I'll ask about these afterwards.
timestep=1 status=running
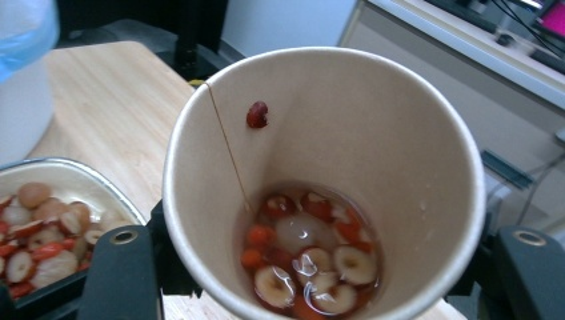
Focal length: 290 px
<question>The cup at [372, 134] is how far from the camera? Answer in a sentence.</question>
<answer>In this image, the depth of the cup at [372, 134] is roughly 112 millimetres.</answer>
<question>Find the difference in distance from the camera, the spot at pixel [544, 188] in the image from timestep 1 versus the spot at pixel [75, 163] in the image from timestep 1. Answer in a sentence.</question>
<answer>The spot at pixel [544, 188] in the image from timestep 1 is farther from the camera than the spot at pixel [75, 163] in the image from timestep 1 by 879 millimetres.</answer>
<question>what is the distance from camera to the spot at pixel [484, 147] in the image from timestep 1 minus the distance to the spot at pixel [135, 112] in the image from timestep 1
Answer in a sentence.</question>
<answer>The difference in camera distance, the spot at pixel [484, 147] in the image from timestep 1 minus the spot at pixel [135, 112] in the image from timestep 1, is 711 millimetres.</answer>
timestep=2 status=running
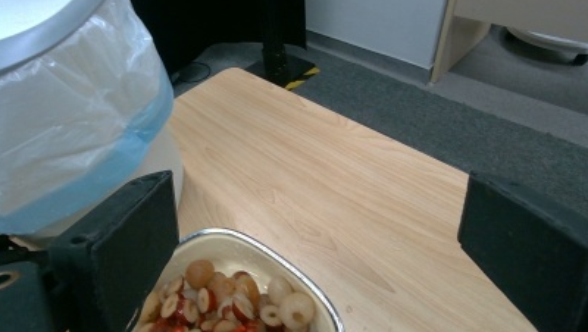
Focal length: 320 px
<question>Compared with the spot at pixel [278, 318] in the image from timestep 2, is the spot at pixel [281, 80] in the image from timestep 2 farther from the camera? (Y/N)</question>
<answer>Y</answer>
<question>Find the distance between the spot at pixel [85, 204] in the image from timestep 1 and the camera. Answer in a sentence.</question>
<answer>The picture puts the spot at pixel [85, 204] in the image from timestep 1 at a depth of 235 millimetres.</answer>
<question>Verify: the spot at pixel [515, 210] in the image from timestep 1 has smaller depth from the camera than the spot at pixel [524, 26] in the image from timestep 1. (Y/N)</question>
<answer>Y</answer>
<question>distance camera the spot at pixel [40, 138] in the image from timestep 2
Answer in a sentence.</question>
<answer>The camera is separated from the spot at pixel [40, 138] in the image from timestep 2 by 217 millimetres.</answer>
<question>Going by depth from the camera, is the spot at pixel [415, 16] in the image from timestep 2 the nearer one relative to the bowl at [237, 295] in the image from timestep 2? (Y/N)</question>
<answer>N</answer>
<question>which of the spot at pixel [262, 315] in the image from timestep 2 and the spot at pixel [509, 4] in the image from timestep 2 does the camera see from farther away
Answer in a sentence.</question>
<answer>Measured from the camera, the farther of the spot at pixel [262, 315] in the image from timestep 2 and the spot at pixel [509, 4] in the image from timestep 2 is the spot at pixel [509, 4] in the image from timestep 2.</answer>
